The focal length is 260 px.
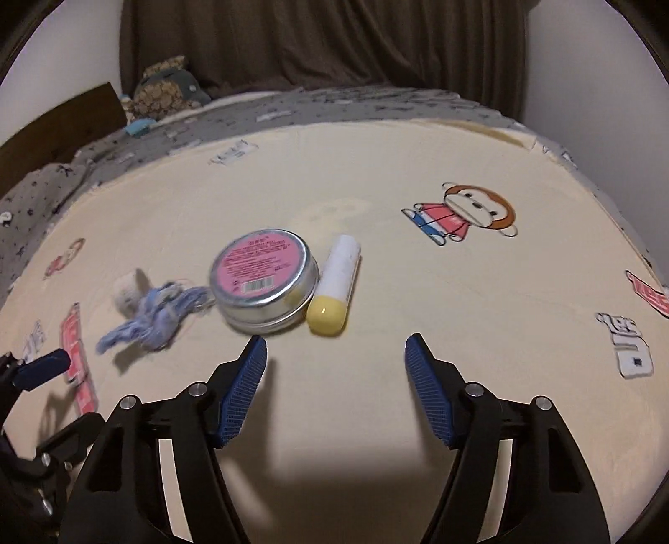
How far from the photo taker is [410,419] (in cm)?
10.4

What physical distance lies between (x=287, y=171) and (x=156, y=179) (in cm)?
27.3

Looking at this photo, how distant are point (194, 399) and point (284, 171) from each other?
27.5 centimetres

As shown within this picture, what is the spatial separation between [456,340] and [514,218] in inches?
6.12

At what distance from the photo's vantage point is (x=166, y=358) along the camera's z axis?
13.3 cm

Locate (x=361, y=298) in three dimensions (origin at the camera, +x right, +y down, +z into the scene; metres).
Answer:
(0.017, 0.014, 0.155)

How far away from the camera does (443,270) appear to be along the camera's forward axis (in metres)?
0.17

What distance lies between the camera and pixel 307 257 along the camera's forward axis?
14.7 cm

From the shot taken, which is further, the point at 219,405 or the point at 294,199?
the point at 294,199

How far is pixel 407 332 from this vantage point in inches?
5.38

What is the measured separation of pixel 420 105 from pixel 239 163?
1.595 ft

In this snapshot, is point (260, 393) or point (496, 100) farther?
point (496, 100)

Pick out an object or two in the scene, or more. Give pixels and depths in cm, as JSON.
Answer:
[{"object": "cream cartoon-printed bedspread", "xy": [418, 301], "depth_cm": 15.0}, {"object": "pink label", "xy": [264, 285], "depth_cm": 13.6}, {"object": "yellow cap", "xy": [327, 316], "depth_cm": 13.4}]

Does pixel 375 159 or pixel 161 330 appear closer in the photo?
pixel 161 330

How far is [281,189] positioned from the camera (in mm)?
257

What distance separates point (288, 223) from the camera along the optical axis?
21.4 centimetres

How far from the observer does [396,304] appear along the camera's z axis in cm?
15.1

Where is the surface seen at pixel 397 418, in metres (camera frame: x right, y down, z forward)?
(0.030, 0.067, 0.105)
